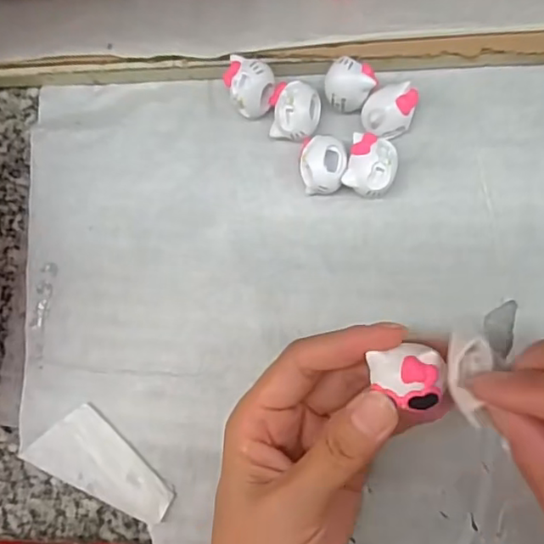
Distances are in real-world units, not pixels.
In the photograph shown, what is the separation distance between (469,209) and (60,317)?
19.6 cm

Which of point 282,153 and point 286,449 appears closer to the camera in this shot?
point 286,449

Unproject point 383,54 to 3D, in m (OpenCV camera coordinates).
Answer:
(0.049, -0.096, 0.255)

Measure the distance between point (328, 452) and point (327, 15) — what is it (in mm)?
188

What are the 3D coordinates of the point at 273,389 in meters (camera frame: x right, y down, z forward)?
(0.001, 0.043, 0.210)

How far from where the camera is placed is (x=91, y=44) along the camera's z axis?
0.904ft

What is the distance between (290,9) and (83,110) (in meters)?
0.110

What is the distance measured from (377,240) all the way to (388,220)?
0.011 metres

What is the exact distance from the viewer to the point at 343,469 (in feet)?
0.629

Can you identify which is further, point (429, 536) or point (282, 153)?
point (282, 153)

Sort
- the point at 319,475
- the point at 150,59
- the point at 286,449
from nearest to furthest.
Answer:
1. the point at 319,475
2. the point at 286,449
3. the point at 150,59

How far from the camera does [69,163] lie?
0.281 meters

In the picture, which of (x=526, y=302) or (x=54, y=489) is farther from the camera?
(x=54, y=489)

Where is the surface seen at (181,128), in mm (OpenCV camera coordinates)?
(-43, -69, 280)

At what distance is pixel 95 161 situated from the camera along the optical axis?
11.04 inches

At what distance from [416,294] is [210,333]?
0.094 meters

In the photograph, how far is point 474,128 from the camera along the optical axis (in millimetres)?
257

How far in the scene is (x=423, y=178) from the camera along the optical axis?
25.9cm

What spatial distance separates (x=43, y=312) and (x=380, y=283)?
15.8cm

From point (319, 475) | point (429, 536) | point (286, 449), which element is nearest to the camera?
point (319, 475)

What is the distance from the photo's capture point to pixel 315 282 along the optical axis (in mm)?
260

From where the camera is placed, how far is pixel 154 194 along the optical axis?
277 mm

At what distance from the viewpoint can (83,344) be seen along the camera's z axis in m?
0.276
